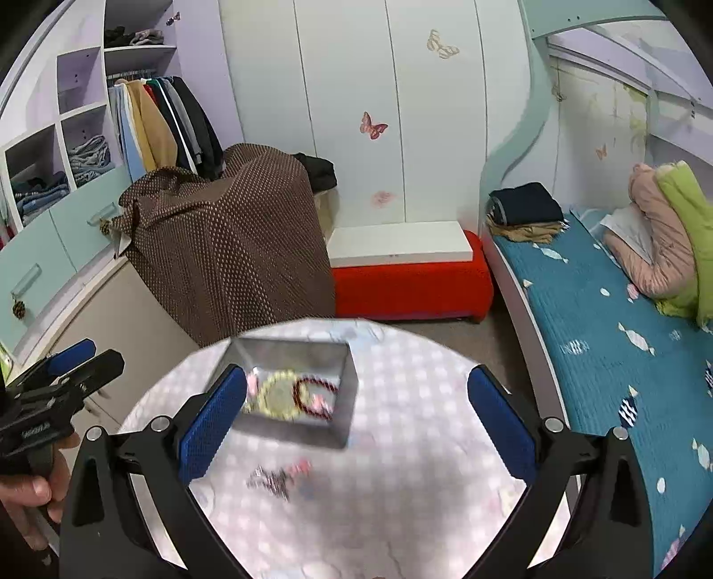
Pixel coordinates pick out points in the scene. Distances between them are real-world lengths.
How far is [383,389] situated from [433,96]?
118.6 cm

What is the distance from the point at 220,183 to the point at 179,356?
669 mm

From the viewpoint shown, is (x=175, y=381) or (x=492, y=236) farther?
(x=492, y=236)

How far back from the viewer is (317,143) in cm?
114.1

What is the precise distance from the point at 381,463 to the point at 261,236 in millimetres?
640

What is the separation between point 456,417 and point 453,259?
91.6 centimetres

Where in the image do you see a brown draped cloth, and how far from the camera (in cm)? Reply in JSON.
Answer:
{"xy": [232, 240], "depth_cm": 61.4}

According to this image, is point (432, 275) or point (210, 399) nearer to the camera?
point (210, 399)

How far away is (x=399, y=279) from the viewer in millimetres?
1130

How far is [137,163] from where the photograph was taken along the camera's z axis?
26.76 inches

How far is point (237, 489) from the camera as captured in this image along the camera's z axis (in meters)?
0.212

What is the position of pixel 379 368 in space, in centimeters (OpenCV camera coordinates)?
(2.9, 9.4, 32.2)

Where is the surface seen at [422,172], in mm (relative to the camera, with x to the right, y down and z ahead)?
(308, -549, 1175)

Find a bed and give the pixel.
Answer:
(601, 321)

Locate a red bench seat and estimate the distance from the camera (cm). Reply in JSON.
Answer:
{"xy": [410, 280], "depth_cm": 112.4}

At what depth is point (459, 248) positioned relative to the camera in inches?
42.49

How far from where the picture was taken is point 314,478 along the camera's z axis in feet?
0.732

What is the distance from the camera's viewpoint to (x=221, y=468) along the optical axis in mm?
231

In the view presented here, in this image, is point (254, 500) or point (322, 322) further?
point (322, 322)

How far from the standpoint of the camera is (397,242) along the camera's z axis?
3.888 ft
